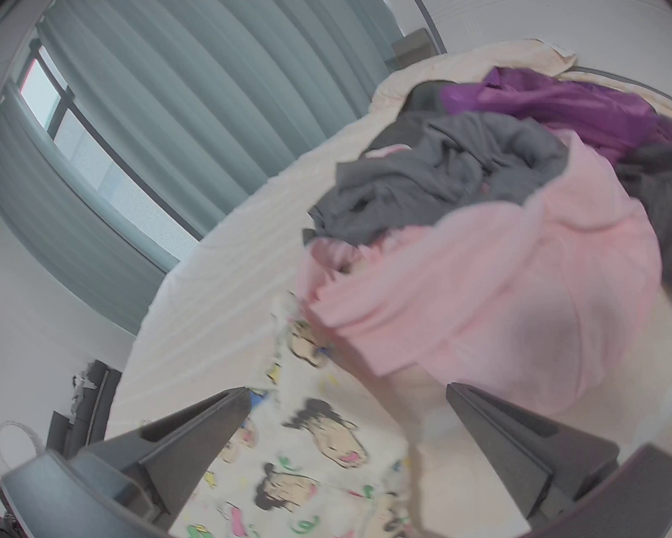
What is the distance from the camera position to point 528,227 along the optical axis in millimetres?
80

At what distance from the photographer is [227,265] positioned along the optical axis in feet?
1.679

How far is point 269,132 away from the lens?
1088 millimetres

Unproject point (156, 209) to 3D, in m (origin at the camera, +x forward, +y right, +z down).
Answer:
(1.285, -1.316, -0.451)

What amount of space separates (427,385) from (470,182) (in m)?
0.140

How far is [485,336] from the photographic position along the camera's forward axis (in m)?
0.086

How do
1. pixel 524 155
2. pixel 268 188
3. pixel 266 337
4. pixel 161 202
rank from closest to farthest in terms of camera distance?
1. pixel 524 155
2. pixel 266 337
3. pixel 268 188
4. pixel 161 202

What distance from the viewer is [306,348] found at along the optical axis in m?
0.129

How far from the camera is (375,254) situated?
0.634 feet

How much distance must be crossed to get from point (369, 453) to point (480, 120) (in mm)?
239

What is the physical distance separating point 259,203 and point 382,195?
683 millimetres

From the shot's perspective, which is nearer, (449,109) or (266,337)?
(449,109)

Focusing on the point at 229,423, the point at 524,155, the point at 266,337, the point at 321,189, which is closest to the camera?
the point at 229,423

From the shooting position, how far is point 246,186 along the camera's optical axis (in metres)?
1.256

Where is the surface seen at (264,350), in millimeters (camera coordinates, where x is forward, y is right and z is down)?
(235, -84, 94)

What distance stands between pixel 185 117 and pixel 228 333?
1341 mm

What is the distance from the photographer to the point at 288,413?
12.4 centimetres

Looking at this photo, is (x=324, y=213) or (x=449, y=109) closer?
(x=449, y=109)

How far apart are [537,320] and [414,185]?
5.00 inches

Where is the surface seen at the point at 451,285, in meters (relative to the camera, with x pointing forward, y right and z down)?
(0.103, 0.060, 0.008)

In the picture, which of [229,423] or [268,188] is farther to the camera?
[268,188]

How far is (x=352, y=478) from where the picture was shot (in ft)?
0.297

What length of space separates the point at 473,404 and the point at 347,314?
106 mm
